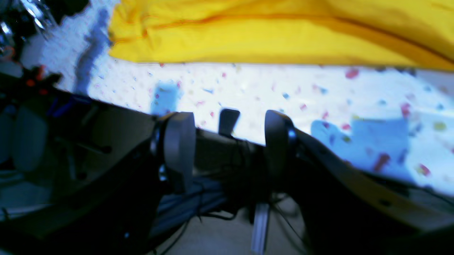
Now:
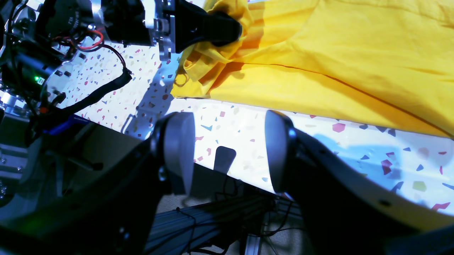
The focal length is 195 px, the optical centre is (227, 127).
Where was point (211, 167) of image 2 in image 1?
[215, 131]
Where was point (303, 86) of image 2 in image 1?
[310, 33]
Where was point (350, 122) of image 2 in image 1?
[365, 66]
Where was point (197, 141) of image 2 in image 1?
[199, 106]
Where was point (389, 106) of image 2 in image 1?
[408, 43]
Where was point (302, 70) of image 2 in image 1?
[308, 15]
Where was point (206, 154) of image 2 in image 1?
[210, 118]
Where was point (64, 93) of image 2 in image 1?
[59, 72]
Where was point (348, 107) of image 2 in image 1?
[361, 50]
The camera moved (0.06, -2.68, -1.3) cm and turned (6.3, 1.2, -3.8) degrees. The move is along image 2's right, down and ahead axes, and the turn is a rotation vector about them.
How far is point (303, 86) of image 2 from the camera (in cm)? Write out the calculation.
In image 1: (310, 33)
Lens distortion: small
Without the rotation = (310, 33) rotated by (-6.3, -1.2, 3.8) degrees = (307, 64)
Shift in y = 64 - 86 = -22 px
Pixels from centre = 64 - 127 = -63 px
Depth = (focal length × move down - pixels from centre × move ahead) / shift = (195 × (-2.68) - (-63) × (-1.3)) / (-22) = (-522.6 - 81.9) / (-22) = -604.5 / (-22) = 27.5 cm
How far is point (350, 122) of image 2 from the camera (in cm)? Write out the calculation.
In image 1: (365, 66)
Lens distortion: small
Without the rotation = (365, 66) rotated by (-6.3, -1.2, 3.8) degrees = (359, 98)
Shift in y = 98 - 122 = -24 px
Pixels from centre = 98 - 127 = -29 px
Depth = (focal length × move down - pixels from centre × move ahead) / shift = (195 × (-2.68) - (-29) × (-1.3)) / (-24) = (-522.6 - 37.7) / (-24) = -560.3 / (-24) = 23.3 cm
